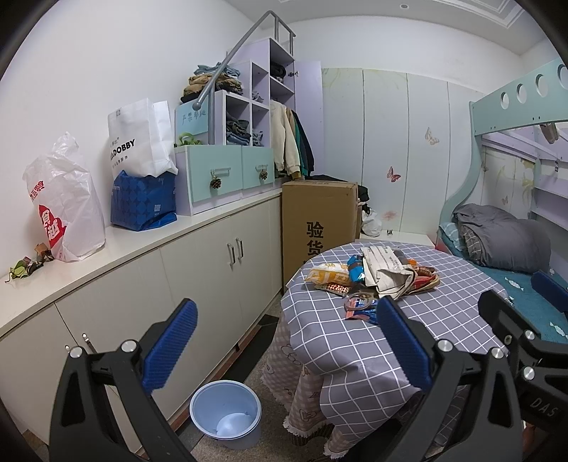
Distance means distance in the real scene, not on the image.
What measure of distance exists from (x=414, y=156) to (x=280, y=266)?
145.8 cm

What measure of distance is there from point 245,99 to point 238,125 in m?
0.19

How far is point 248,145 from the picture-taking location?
116.6 centimetres

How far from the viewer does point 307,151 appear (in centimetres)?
158.1

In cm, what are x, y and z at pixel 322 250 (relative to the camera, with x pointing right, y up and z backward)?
(22.9, -7.7, -136.1)

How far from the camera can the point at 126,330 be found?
477 millimetres

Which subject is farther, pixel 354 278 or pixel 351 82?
pixel 351 82

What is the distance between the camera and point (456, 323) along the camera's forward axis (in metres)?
0.30

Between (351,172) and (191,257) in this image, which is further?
(351,172)

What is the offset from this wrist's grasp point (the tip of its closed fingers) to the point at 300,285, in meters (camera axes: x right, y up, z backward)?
(0.034, -0.072, -0.353)

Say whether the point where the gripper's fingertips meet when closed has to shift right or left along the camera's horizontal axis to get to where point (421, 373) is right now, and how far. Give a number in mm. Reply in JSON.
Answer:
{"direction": "right", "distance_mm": 51}

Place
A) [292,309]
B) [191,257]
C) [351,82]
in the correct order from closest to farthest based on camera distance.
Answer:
[292,309]
[191,257]
[351,82]

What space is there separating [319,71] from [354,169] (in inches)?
38.39

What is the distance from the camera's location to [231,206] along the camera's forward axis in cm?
99.7

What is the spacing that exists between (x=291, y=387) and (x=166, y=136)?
3.220 ft

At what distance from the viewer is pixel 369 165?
1.74 meters

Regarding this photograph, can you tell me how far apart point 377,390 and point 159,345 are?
1.007 ft

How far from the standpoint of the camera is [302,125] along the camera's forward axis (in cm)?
175.3

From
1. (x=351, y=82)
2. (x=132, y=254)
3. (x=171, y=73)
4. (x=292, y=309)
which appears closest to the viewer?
(x=292, y=309)

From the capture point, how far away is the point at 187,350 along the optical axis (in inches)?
28.66

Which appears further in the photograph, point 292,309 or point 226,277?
point 226,277

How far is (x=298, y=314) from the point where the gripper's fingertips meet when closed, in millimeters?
285

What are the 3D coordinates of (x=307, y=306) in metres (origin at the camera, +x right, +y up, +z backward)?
(0.042, -0.132, -0.408)

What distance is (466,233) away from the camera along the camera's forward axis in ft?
3.77

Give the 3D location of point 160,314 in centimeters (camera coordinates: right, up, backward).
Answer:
(-41.5, -25.4, -61.0)

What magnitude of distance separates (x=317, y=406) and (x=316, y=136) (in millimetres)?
1884

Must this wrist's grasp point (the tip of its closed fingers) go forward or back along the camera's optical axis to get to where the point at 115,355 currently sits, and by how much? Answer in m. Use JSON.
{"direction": "back", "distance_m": 0.076}
